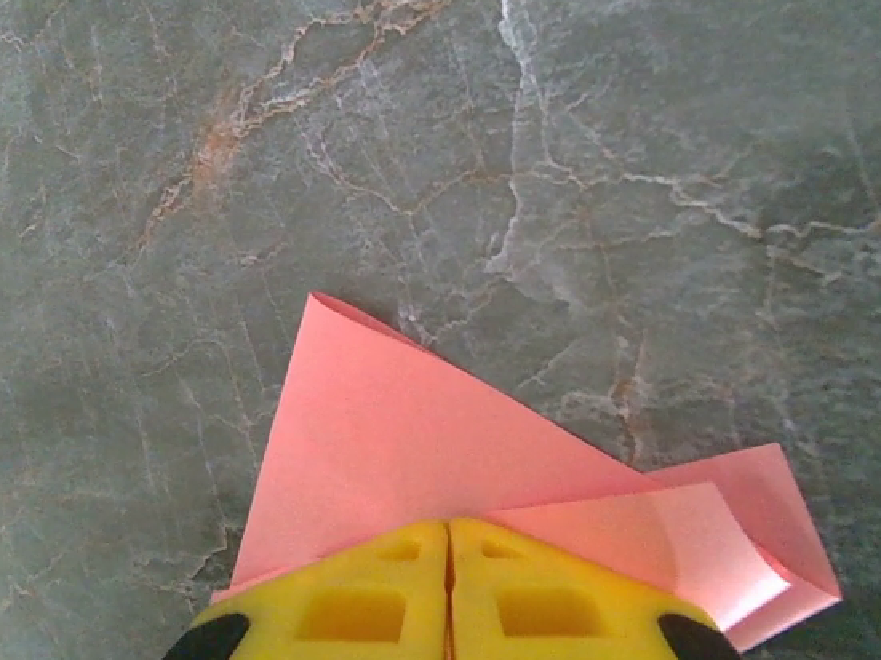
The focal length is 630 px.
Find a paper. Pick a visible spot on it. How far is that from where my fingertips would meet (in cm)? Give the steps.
Where the fingertips would meet: pixel (456, 547), depth: about 9.3 cm
Paper: pixel (389, 438), depth: about 9.7 cm
Ahead = object depth - fingertip depth = 9.7 - 9.3 = 0.4 cm
Right of the fingertips: about -1.0 cm
Down from the fingertips: about -1.6 cm
Total distance = sqrt(ahead^2 + right^2 + down^2) = sqrt(0.4^2 + (-1.0)^2 + (-1.6)^2) = 1.9 cm
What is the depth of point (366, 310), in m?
0.099
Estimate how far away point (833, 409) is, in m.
0.066
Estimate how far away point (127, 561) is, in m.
0.145
